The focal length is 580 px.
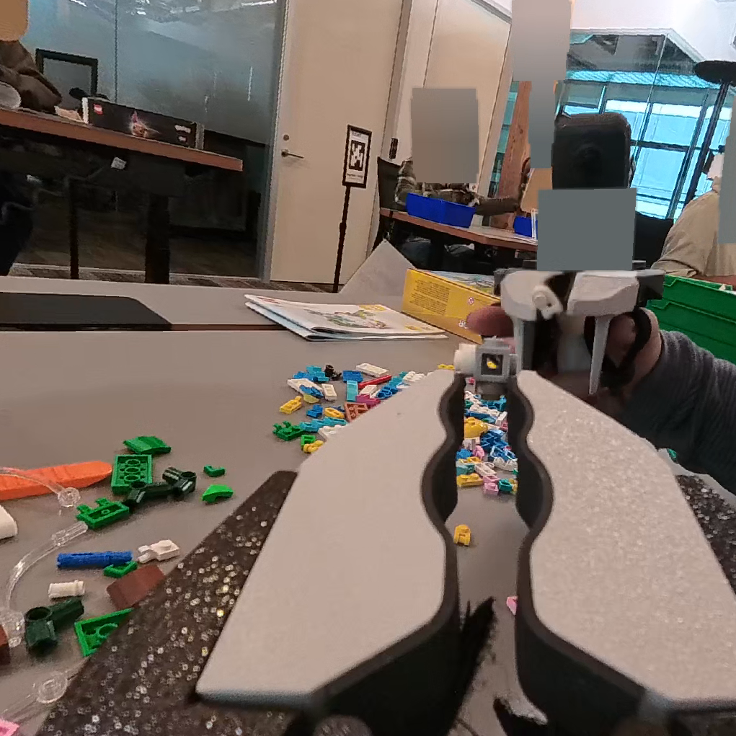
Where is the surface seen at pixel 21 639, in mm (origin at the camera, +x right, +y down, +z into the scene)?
(-105, 88, 204)

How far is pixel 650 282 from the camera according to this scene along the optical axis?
10.56 inches

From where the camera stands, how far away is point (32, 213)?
166.9 cm

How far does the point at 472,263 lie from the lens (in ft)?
9.517

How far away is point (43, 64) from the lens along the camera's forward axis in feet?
8.633

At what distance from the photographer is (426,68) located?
477.9 cm

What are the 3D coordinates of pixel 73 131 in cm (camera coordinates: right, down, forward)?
(-64.9, -53.7, 158.9)

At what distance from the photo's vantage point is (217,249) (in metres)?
4.527

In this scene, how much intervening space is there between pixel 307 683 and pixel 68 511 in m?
0.243

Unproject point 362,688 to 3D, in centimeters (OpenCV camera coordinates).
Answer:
(0.0, 3.6, 6.4)

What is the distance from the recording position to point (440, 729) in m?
0.177

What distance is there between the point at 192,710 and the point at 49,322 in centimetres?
51.3

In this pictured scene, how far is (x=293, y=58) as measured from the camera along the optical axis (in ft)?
13.853

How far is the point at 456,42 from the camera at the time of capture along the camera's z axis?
487.4cm

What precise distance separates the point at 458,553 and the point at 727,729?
0.230 metres
